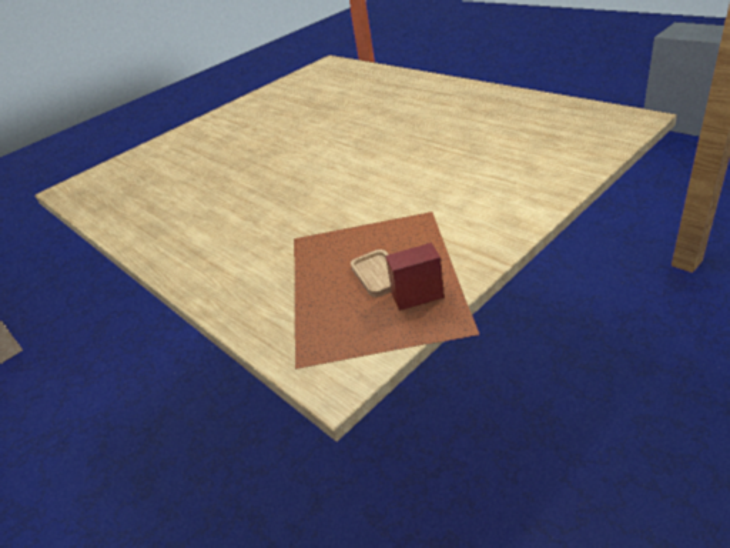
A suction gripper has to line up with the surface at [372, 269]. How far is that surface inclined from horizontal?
0 deg
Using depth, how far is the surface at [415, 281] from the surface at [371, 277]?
0.132 m
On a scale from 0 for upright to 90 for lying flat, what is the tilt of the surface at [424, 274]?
0 deg
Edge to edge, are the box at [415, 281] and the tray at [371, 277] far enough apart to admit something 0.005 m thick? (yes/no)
Yes
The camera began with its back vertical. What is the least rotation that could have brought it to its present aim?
38 deg
